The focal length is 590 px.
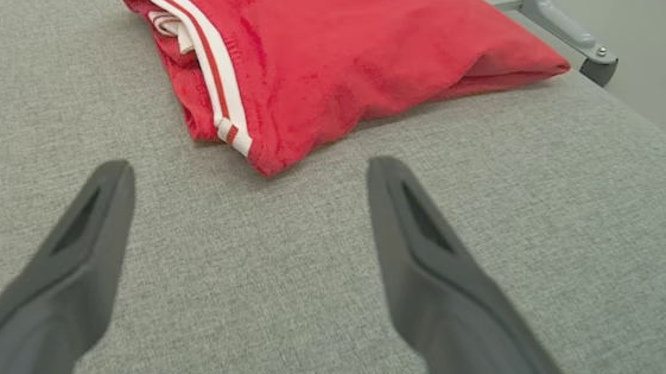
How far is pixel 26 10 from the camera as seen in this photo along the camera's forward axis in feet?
1.127

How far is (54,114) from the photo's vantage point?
0.881 feet

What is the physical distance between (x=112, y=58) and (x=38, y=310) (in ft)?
0.865

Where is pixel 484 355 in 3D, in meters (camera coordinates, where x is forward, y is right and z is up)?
(0.077, 0.018, -0.020)

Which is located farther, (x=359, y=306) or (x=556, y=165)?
(x=556, y=165)

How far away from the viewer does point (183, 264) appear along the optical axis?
224mm

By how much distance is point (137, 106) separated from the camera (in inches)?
11.07

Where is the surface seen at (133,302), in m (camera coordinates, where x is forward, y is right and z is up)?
(0.208, -0.072, -0.042)

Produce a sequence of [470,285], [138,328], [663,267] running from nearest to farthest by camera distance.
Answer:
[470,285]
[138,328]
[663,267]

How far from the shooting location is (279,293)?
0.223 meters

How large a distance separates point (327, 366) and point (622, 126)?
0.716 feet

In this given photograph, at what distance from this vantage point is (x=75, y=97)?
0.919ft

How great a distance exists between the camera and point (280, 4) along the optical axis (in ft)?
1.006

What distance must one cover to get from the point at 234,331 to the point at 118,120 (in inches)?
4.90

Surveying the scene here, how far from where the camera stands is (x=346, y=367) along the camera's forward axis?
20.9 centimetres

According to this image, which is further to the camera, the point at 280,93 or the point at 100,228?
the point at 280,93

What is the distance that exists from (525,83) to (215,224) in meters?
0.202

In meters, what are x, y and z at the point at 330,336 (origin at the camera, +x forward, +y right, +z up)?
(0.215, -0.002, -0.052)

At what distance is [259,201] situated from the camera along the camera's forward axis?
251mm

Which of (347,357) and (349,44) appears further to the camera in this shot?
(349,44)

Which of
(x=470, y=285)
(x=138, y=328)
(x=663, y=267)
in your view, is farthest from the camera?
(x=663, y=267)

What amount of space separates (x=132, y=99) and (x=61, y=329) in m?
0.228
